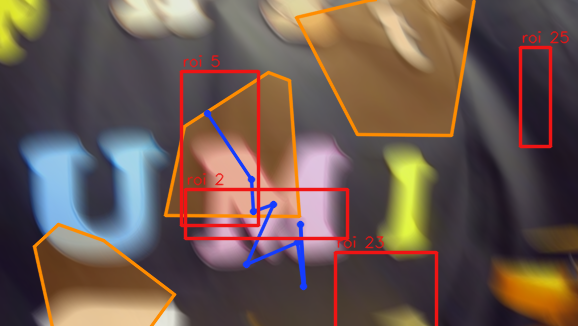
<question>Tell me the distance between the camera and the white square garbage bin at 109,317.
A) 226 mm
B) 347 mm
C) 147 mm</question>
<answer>B)</answer>
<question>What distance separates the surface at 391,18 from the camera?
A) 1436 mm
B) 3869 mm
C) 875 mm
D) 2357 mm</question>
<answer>C)</answer>
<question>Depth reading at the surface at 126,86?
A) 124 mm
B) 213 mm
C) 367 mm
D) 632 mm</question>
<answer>D)</answer>
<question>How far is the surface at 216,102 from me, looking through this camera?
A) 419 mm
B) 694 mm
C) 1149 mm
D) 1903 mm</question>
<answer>B)</answer>
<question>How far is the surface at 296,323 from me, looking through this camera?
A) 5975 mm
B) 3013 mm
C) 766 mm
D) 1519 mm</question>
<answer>C)</answer>
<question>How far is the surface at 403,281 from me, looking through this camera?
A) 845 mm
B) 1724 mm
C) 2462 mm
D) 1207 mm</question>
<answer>A)</answer>
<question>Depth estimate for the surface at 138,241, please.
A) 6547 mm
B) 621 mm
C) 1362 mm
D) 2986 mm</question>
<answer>B)</answer>
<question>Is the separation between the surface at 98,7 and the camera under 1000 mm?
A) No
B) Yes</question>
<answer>B)</answer>
